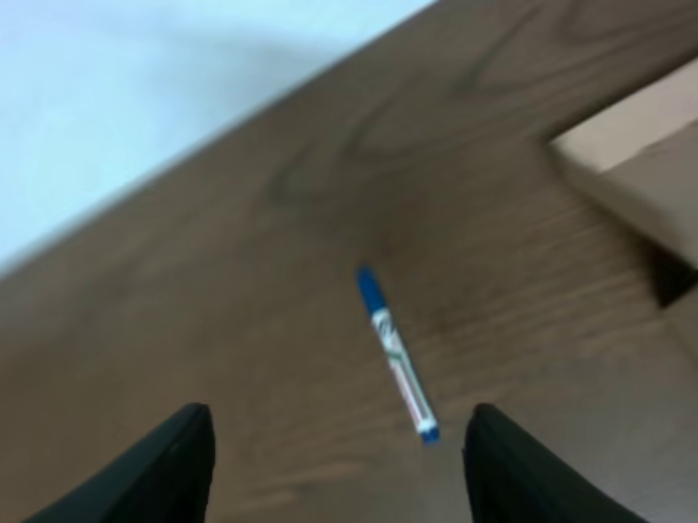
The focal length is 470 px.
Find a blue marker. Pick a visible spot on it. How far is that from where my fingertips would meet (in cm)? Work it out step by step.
Where the fingertips would meet: pixel (330, 429), depth ≈ 9.5 cm
Blue marker: pixel (400, 365), depth ≈ 35.0 cm
Ahead = object depth − fingertip depth = 35.0 − 9.5 = 25.5 cm
Right of the fingertips ≈ 4.9 cm
Down from the fingertips ≈ 4.3 cm
Total distance = √(ahead² + right² + down²) = √(25.5² + 4.9² + 4.3²) = 26.3 cm
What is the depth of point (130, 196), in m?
0.517
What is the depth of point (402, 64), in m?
0.439
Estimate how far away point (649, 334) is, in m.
0.313
